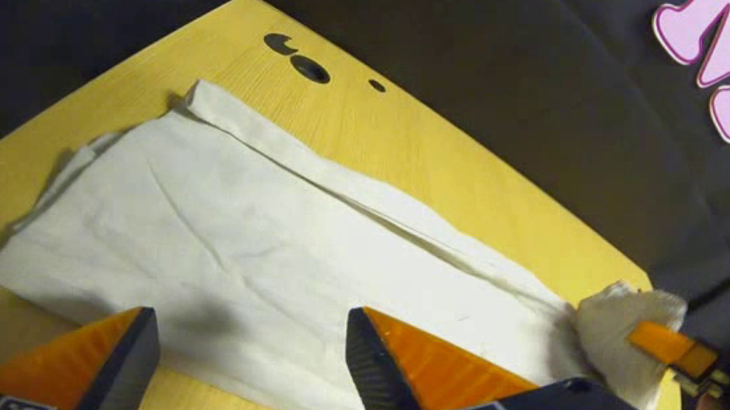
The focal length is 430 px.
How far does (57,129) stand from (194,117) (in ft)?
0.345

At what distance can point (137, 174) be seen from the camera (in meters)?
0.231

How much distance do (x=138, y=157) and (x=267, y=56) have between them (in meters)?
0.268

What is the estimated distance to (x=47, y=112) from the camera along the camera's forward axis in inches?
8.57

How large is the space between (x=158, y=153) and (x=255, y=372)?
0.167 m

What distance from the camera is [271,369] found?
0.216 metres

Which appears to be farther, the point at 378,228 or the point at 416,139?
the point at 416,139

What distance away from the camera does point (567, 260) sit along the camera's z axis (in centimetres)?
59.2

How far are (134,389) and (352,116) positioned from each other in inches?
16.24

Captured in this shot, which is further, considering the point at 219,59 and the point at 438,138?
the point at 438,138

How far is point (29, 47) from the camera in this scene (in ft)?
1.270

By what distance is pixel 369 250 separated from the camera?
32.6 centimetres

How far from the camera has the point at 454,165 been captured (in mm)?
555

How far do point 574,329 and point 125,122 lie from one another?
0.527 m

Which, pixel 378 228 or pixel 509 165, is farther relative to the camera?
pixel 509 165

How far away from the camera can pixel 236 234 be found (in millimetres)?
256

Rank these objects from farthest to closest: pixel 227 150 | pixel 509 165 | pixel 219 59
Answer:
pixel 509 165
pixel 219 59
pixel 227 150

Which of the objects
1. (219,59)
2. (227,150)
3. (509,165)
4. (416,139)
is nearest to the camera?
(227,150)

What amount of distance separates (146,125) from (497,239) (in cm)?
40.2

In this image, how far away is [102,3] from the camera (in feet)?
1.377

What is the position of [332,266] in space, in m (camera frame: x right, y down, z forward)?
(-0.021, 0.048, 0.292)

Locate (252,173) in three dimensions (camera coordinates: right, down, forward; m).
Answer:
(-0.080, -0.025, 0.296)

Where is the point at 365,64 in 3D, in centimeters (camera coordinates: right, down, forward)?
(0.7, -23.4, 59.8)
